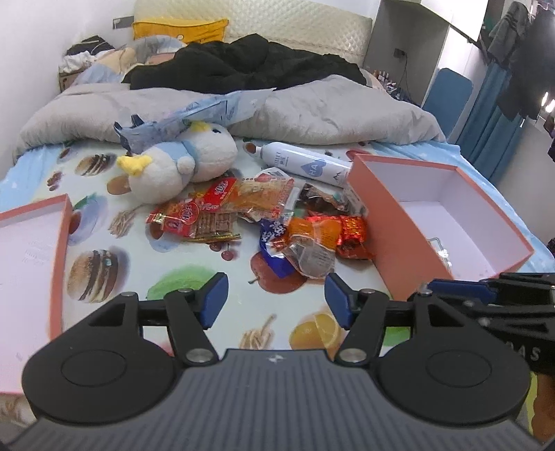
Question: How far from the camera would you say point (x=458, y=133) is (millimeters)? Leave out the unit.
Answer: 2058

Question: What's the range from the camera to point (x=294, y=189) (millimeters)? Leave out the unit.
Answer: 433

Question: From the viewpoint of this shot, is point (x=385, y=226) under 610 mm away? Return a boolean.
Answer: true

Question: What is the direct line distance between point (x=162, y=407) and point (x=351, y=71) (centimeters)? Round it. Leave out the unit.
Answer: 167

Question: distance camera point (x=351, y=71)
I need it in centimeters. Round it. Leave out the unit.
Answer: 135

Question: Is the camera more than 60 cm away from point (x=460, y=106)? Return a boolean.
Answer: true

